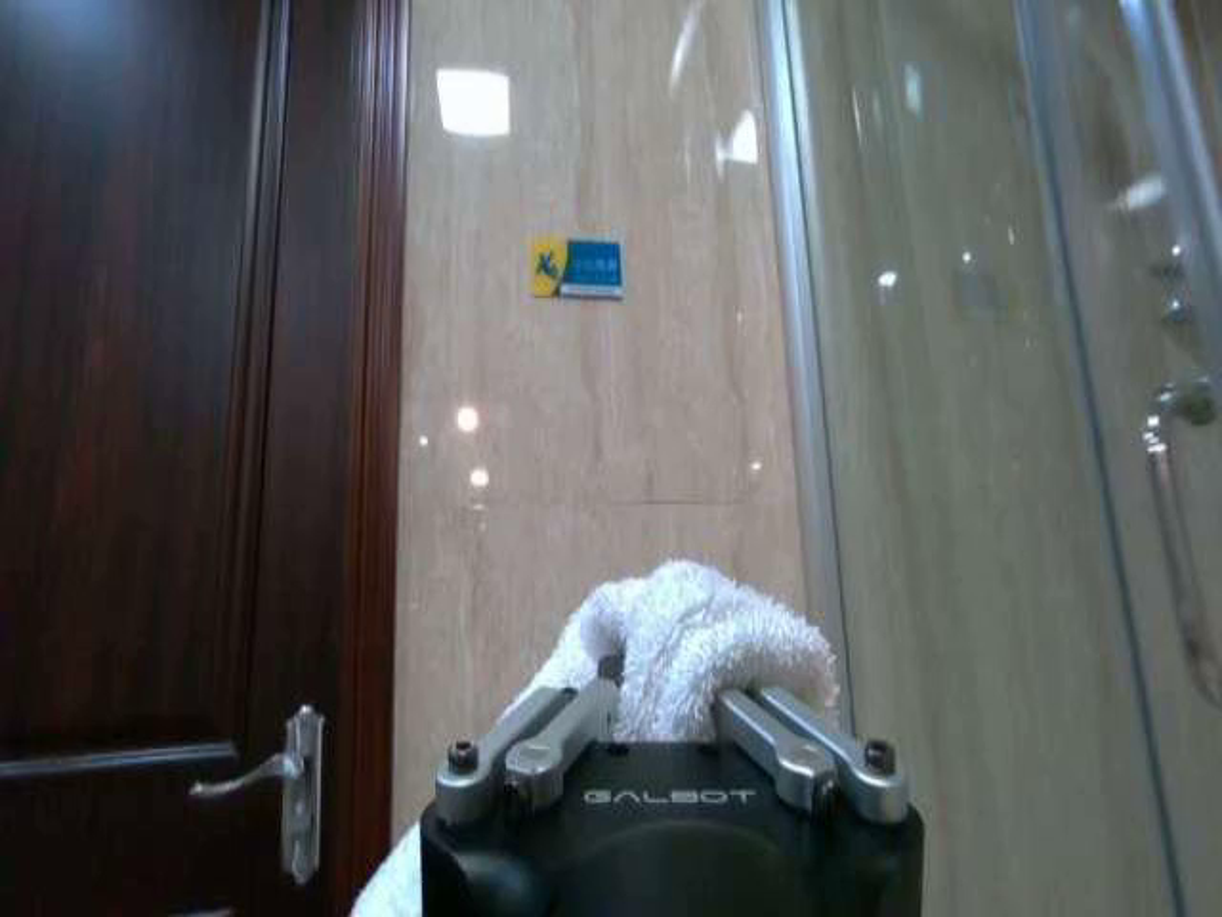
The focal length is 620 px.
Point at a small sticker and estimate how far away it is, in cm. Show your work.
Location: (575, 268)
Endpoints: (531, 267), (621, 267)
Apparent span = 621 - 531 = 90 px
Physical span: about 11.0 cm
Depth = focal length * physical span / apparent span = 620 * 11.0 / 90 = 75.8 cm
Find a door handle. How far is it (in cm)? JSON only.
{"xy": [294, 765], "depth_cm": 71.0}
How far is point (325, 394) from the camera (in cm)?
80.1
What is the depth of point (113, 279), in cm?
79.1
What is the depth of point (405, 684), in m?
0.653
